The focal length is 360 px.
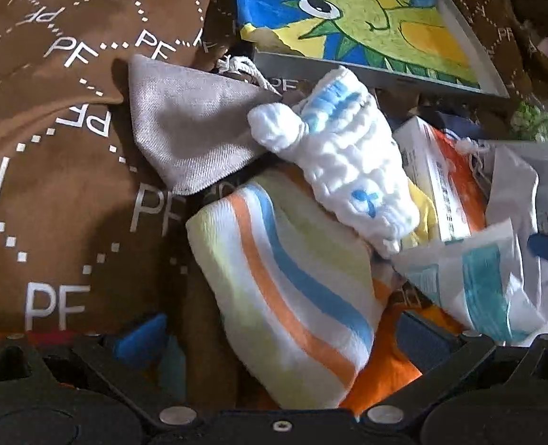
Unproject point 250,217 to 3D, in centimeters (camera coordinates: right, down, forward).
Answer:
(-1.2, -0.2, 17.9)

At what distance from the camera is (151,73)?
0.654ft

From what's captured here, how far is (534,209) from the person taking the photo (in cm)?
23.9

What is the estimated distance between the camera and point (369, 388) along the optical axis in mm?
177

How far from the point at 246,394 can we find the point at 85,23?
253 mm

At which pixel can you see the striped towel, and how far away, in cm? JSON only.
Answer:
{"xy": [293, 295], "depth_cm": 17.8}

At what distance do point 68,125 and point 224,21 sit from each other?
22.4 cm

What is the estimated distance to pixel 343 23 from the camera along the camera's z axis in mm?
392

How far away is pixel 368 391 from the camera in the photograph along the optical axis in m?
0.176

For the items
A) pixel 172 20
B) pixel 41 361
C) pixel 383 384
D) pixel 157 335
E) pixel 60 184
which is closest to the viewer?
pixel 41 361

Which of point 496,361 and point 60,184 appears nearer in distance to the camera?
point 496,361

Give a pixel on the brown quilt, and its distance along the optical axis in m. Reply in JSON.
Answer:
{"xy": [18, 129], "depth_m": 0.138}

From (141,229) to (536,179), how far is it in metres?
0.295

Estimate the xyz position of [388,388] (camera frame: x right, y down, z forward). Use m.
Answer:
(0.065, 0.094, 0.179)

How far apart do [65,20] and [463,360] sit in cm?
28.8

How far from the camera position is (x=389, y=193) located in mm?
208

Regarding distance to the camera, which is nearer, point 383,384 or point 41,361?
point 41,361

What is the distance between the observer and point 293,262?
19.2 cm

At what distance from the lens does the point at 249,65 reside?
0.296 meters
